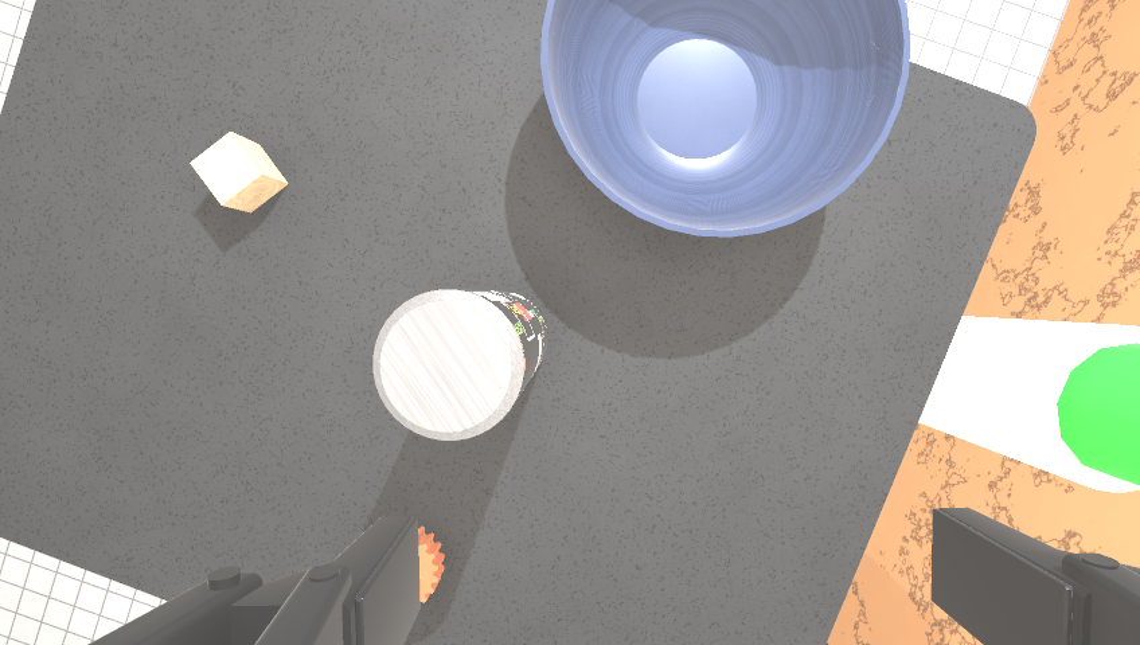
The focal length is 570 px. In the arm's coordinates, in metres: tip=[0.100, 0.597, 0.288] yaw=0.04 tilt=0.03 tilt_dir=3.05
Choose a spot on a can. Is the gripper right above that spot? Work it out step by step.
Can: at (457, 360)
Spot straight below the gripper: (616, 389)
Error right in the image ≈ -0.062 m
Error up in the image ≈ 0.032 m
Image right, in the arm's axes = (cos(yaw), sin(yaw)) = (cos(0.04), sin(0.04)) = (0.999, 0.040)
Image up, in the arm's axes = (-sin(yaw), cos(yaw)) = (-0.040, 0.999)
Move = error right × image right + error up × image up = -0.062 × (0.999, 0.040) + 0.032 × (-0.040, 0.999) = (-0.063, 0.029) m
New position = tip + move = (0.100, 0.597) + (-0.063, 0.029) = (0.037, 0.626) m
Length of the move = √((-0.063)² + 0.029²) = 0.069 m
Lined up (within 0.02 m)? 0.069 ≥ 0.02, so no
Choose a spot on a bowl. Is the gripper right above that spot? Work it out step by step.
Bowl: at (723, 102)
Spot straight below the gripper: (616, 389)
Error right in the image ≈ 0.060 m
Error up in the image ≈ 0.159 m
Image right, in the arm's axes = (cos(yaw), sin(yaw)) = (cos(0.04), sin(0.04)) = (0.999, 0.040)
Image up, in the arm's axes = (-sin(yaw), cos(yaw)) = (-0.040, 0.999)
Move = error right × image right + error up × image up = 0.060 × (0.999, 0.040) + 0.159 × (-0.040, 0.999) = (0.054, 0.161) m
New position = tip + move = (0.100, 0.597) + (0.054, 0.161) = (0.154, 0.758) m
Length of the move = √(0.054² + 0.161²) = 0.170 m
Lined up (within 0.02 m)? 0.170 ≥ 0.02, so no
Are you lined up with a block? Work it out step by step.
Block: at (238, 172)
Spot straight below the gripper: (616, 389)
Error right in the image ≈ -0.198 m
Error up in the image ≈ 0.121 m
Image right, in the arm's axes = (cos(yaw), sin(yaw)) = (cos(0.04), sin(0.04)) = (0.999, 0.040)
Image up, in the arm's axes = (-sin(yaw), cos(yaw)) = (-0.040, 0.999)
Move = error right × image right + error up × image up = -0.198 × (0.999, 0.040) + 0.121 × (-0.040, 0.999) = (-0.203, 0.113) m
New position = tip + move = (0.100, 0.597) + (-0.203, 0.113) = (-0.103, 0.710) m
Length of the move = √((-0.203)² + 0.113²) = 0.232 m
Lined up (within 0.02 m)? 0.232 ≥ 0.02, so no
